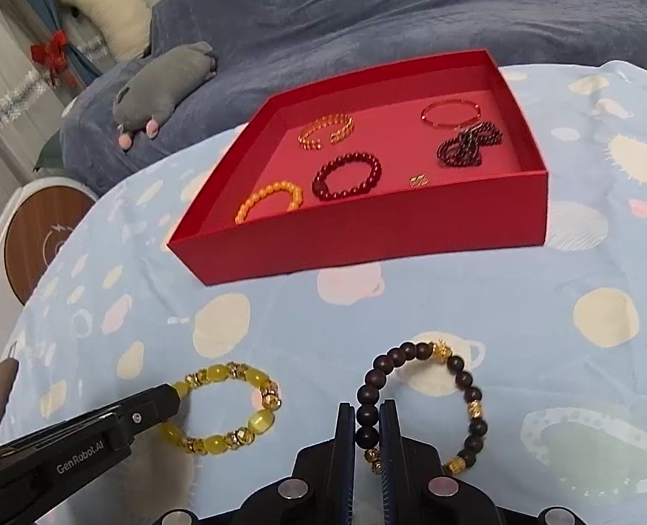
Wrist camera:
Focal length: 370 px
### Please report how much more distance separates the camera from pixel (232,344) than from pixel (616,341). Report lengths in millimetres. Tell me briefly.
The camera's distance to pixel (232,344) is greater than its distance to pixel (616,341) by 98 millimetres.

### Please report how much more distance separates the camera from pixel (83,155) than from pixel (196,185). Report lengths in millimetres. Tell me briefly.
The camera's distance to pixel (83,155) is greater than its distance to pixel (196,185) by 665 millimetres.

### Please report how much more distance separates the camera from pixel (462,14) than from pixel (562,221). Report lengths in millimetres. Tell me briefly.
The camera's distance to pixel (462,14) is greater than its distance to pixel (562,221) by 578 millimetres.

